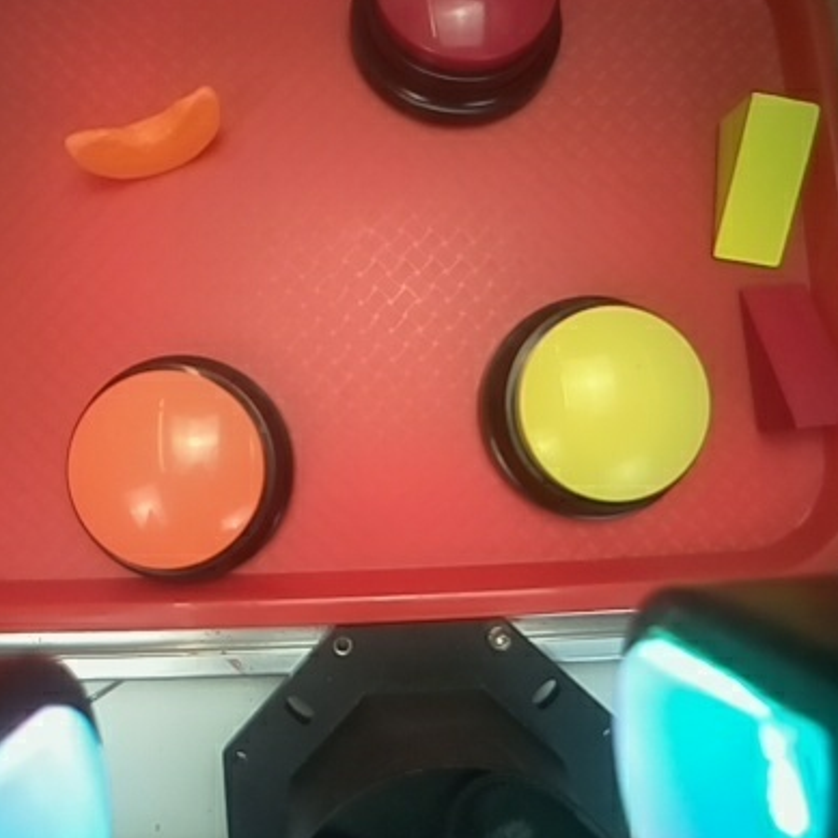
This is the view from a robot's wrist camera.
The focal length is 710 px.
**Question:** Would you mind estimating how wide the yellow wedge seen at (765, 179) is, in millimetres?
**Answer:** 36 mm

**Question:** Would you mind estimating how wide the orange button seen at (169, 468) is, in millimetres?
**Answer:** 69 mm

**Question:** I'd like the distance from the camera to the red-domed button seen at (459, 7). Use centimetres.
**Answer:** 26.2 cm

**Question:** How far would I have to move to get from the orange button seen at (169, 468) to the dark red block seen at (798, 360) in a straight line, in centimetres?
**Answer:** 25.0 cm

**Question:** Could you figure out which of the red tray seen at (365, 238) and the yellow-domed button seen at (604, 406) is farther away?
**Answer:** The red tray

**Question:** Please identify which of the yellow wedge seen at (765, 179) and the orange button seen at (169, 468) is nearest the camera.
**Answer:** The orange button

